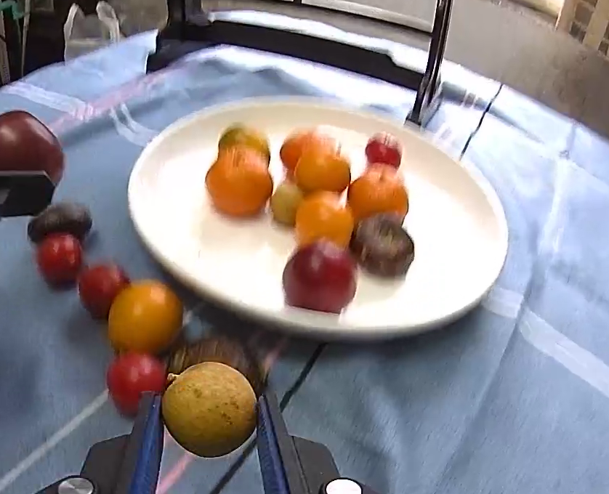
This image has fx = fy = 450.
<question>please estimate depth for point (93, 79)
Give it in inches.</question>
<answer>Somewhere near 18.9in.</answer>
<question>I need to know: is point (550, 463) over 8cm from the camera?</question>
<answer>yep</answer>
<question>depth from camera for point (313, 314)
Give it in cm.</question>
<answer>About 20.3cm.</answer>
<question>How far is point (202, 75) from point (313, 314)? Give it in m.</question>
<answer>roughly 0.408m</answer>
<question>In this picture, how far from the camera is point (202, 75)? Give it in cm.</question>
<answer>Approximately 50.8cm.</answer>
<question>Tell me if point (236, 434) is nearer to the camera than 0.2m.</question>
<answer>yep</answer>
